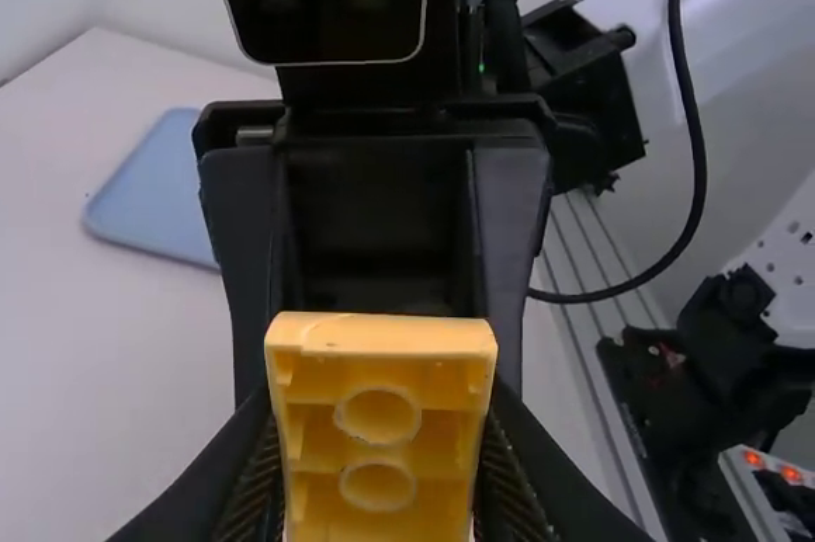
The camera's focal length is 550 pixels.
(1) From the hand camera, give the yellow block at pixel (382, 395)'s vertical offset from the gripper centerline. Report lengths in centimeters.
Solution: up: 1.4 centimeters
